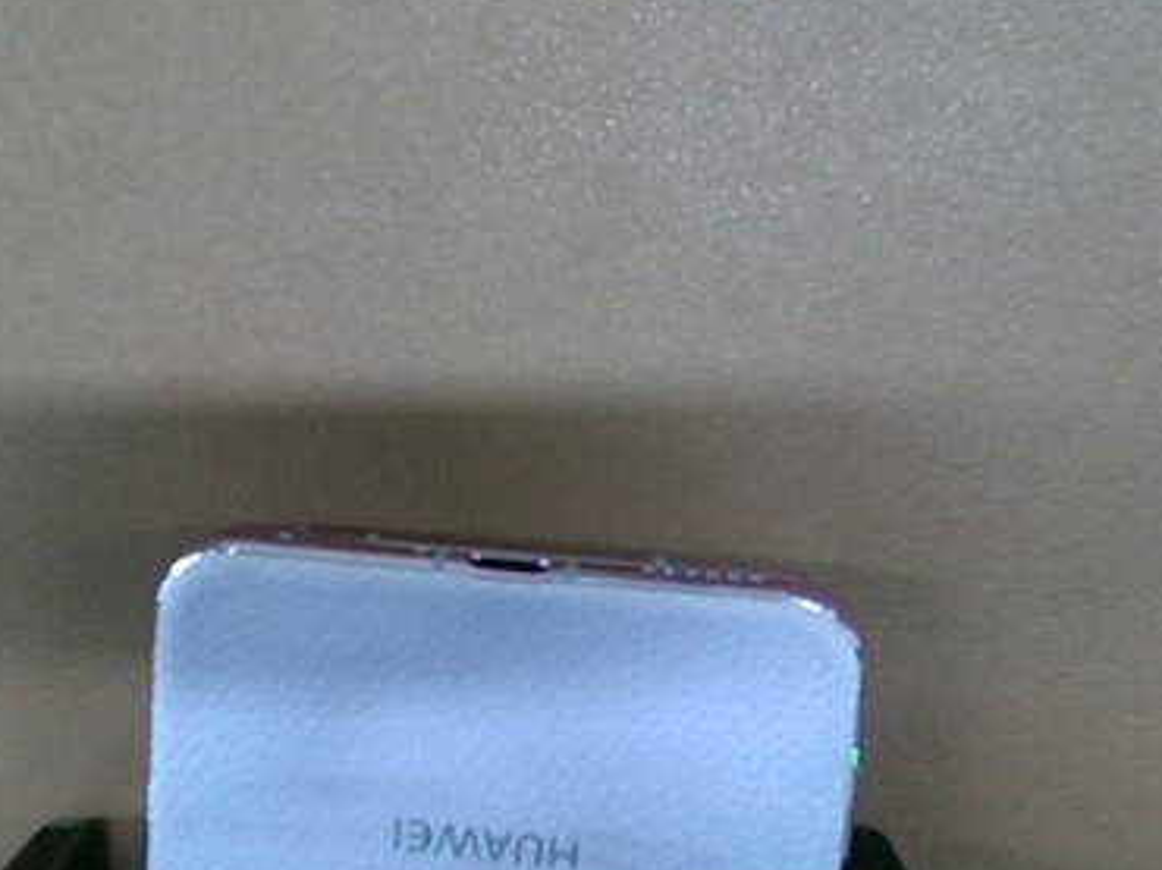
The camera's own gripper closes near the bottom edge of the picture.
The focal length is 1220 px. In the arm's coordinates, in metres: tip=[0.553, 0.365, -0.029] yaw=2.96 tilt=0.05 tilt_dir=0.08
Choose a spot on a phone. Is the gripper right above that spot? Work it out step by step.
Phone: at (504, 714)
Spot straight below the gripper: (464, 857)
Offset right in the image ≈ 0.009 m
Offset up in the image ≈ 0.033 m
Image right, in the arm's axes = (cos(yaw), sin(yaw)) = (cos(2.96), sin(2.96)) = (-0.984, 0.181)
Image up, in the arm's axes = (-sin(yaw), cos(yaw)) = (-0.181, -0.984)
Move = offset right · image right + offset up · image up = 0.009 · (-0.984, 0.181) + 0.033 · (-0.181, -0.984) = (-0.015, -0.031) m
Target = tip + move = (0.553, 0.365) + (-0.015, -0.031) = (0.538, 0.334) m
Length of the move = √((-0.015)² + (-0.031)²) = 0.034 m
Lined up (within 0.02 m)? 0.034 ≥ 0.02, so no
